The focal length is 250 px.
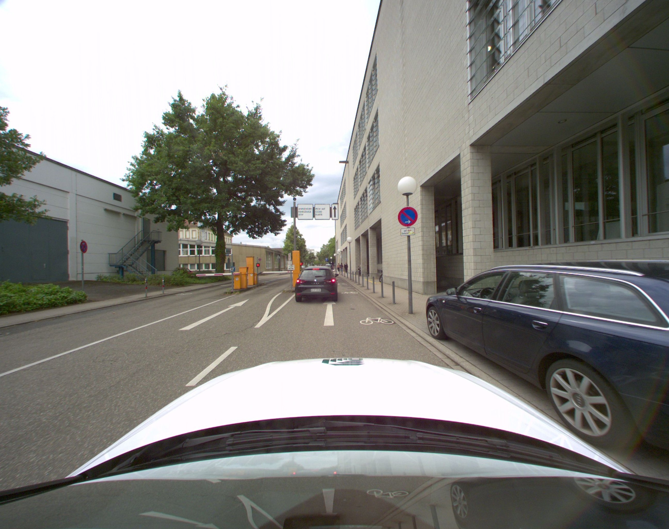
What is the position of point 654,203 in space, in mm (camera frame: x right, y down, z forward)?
(8320, -1542, 6601)

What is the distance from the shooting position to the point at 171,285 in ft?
61.2

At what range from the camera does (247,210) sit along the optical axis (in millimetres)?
28579

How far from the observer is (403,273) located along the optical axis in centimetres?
1376

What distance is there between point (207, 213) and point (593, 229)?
77.6 feet

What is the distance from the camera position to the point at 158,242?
26996 mm

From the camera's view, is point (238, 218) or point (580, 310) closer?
point (580, 310)

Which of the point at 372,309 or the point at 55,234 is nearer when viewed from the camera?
the point at 372,309

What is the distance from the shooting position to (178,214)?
22558mm

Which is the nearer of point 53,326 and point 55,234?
point 53,326

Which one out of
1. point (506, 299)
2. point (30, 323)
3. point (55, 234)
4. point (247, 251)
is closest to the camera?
point (506, 299)

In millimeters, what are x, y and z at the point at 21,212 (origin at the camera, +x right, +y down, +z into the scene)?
(-12182, -1920, 9609)

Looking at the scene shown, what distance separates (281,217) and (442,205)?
58.9 feet

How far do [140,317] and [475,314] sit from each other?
9170mm

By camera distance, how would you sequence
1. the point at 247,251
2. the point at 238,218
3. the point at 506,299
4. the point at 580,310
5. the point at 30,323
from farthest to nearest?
1. the point at 247,251
2. the point at 238,218
3. the point at 30,323
4. the point at 506,299
5. the point at 580,310

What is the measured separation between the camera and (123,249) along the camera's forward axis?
2239 cm

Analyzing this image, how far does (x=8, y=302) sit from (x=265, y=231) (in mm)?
22256

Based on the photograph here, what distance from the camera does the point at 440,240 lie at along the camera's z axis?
1500cm

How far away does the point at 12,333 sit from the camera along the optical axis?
617 cm

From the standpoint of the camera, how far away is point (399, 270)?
47.0ft

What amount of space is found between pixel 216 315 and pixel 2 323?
601 centimetres

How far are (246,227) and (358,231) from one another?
13.9m

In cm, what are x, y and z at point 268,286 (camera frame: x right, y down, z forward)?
(-510, 167, 1808)
